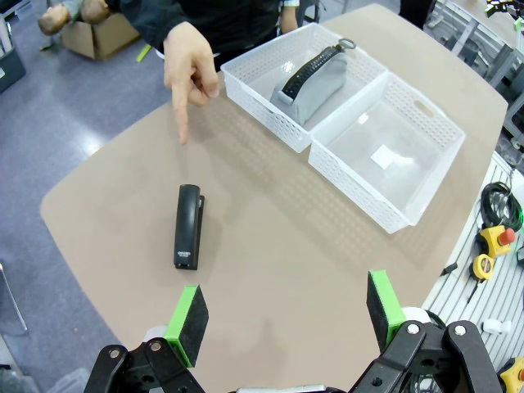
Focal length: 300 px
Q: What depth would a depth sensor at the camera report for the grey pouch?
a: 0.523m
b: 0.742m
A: a
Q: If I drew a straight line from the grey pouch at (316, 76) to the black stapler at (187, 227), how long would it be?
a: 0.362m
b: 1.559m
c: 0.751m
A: a
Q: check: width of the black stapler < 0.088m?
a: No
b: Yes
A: b
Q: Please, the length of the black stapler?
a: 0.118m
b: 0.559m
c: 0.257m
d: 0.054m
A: a
